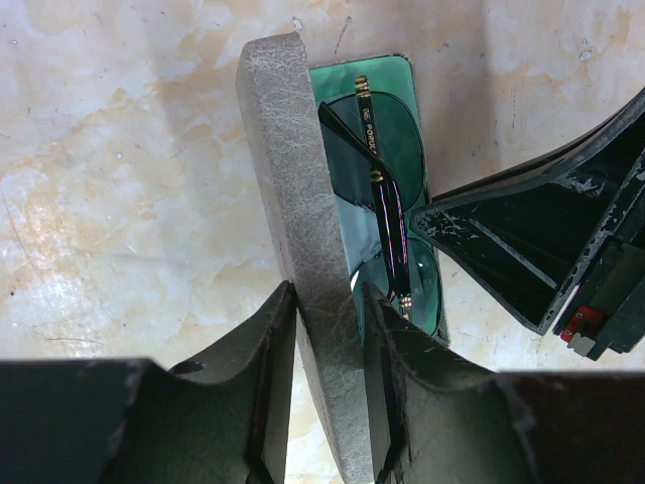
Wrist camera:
How far does the camera sit from the point at x=426, y=220? Roughly is fine.
Maybe 19 cm.
Identify whichever of the point at x=117, y=130 and the point at x=464, y=102 lies farther from the camera.
That's the point at x=464, y=102.
Please compute the straight-line distance between the point at x=134, y=289 and the point at x=464, y=102. Roughly is fine.
approx 20 cm
How far does the point at x=134, y=289 lie from the point of view of this shot? Roughly is fine.
I'd say 19 cm.
Checking: how far is the point at x=117, y=130 from the point at x=426, y=220? Roughly is fine.
Around 15 cm.
From this vantage point, how far off is the point at x=284, y=320? Roughly is fine.
Depth: 11 cm.
